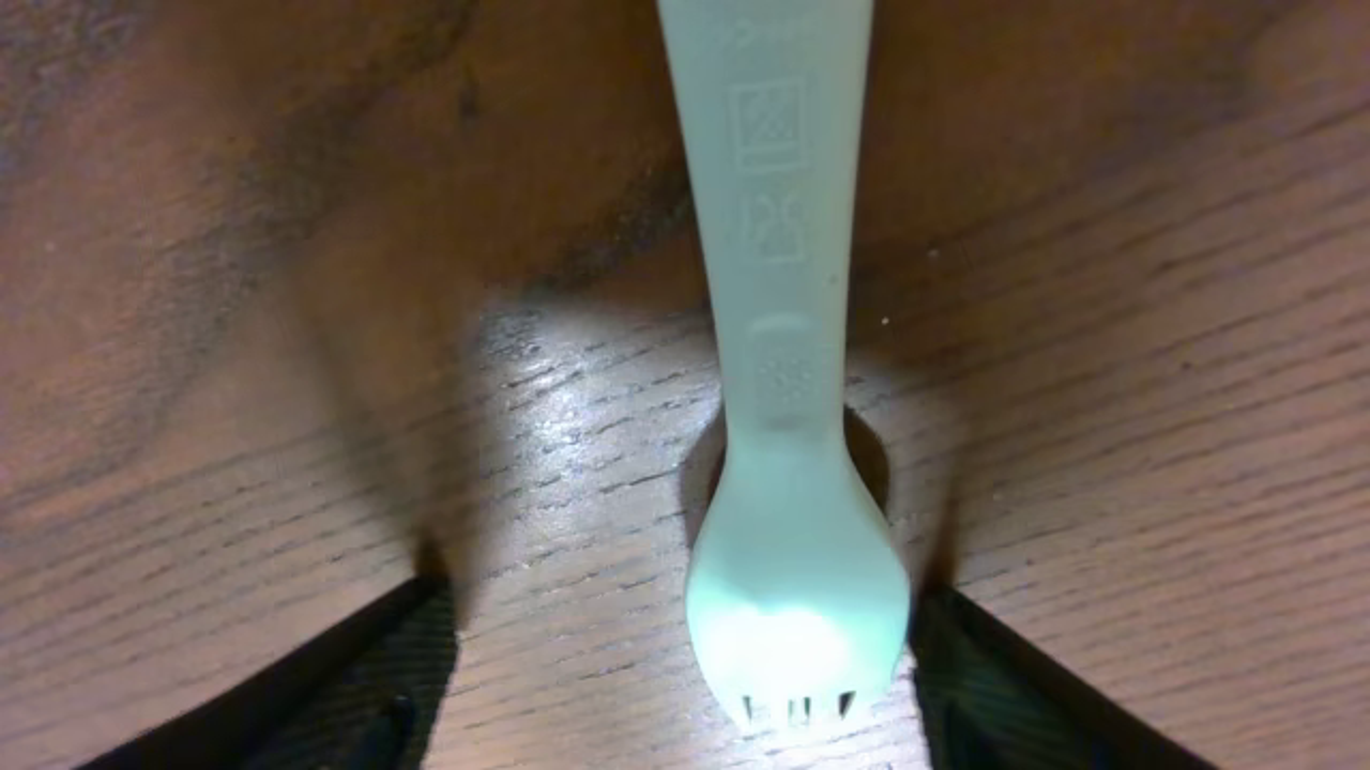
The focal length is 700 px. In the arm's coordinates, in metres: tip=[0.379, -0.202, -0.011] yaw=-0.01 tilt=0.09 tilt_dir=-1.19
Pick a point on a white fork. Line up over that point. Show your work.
White fork: pixel (797, 591)
Going straight down, the gripper lands at: (676, 624)
Error right in the image ≈ 0.014 m
Error up in the image ≈ 0.018 m
Image right, in the arm's axes = (cos(yaw), sin(yaw)) = (cos(-0.01), sin(-0.01)) = (1.000, -0.010)
Image up, in the arm's axes = (-sin(yaw), cos(yaw)) = (0.010, 1.000)
Move = error right · image right + error up · image up = 0.014 · (1.000, -0.010) + 0.018 · (0.010, 1.000) = (0.014, 0.018) m
Target = tip + move = (0.379, -0.202) + (0.014, 0.018) = (0.393, -0.184) m
Length of the move = √(0.014² + 0.018²) = 0.023 m
Lined up to begin with (within 0.02 m)? 0.023 ≥ 0.02, so no
